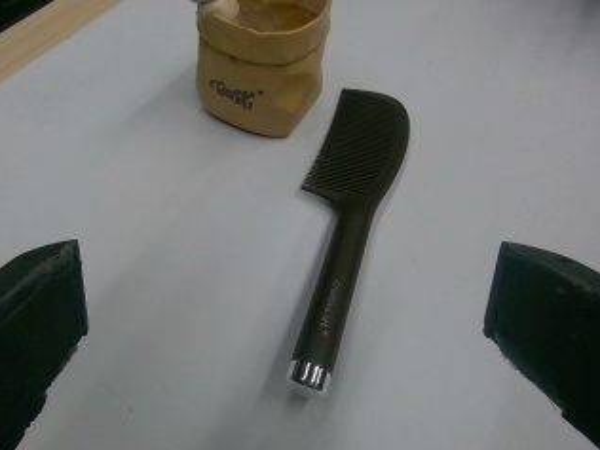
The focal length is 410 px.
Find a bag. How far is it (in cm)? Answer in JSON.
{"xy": [261, 57], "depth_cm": 22.9}
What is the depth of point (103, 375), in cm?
19.8
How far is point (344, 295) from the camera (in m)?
0.197
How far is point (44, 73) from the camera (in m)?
0.330
